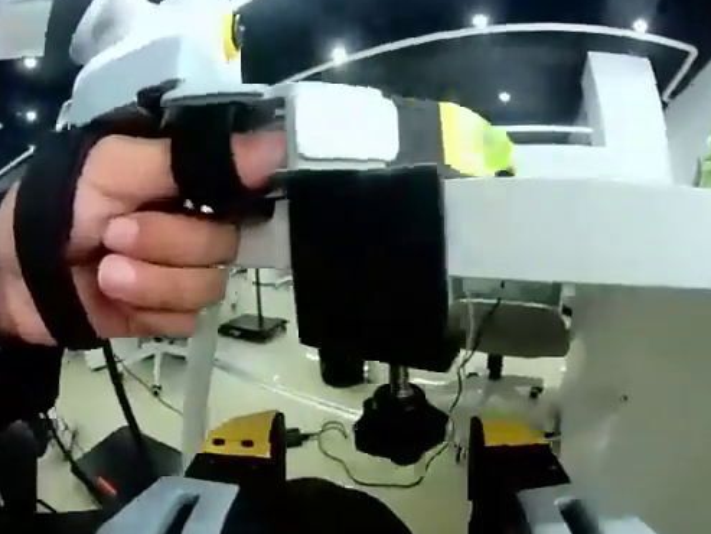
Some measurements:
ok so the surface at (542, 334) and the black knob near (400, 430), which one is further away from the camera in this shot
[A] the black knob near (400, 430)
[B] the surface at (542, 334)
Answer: [B]
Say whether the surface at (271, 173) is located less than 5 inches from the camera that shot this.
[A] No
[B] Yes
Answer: [B]
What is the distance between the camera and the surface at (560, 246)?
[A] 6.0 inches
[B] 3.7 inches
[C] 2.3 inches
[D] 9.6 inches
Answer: [C]
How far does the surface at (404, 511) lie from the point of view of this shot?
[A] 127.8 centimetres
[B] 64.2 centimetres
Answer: [B]
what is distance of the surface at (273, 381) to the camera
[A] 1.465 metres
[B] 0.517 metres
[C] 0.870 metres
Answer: [A]
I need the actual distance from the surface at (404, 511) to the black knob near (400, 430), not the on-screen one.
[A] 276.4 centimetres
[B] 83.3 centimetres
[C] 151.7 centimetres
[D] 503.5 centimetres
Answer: [B]
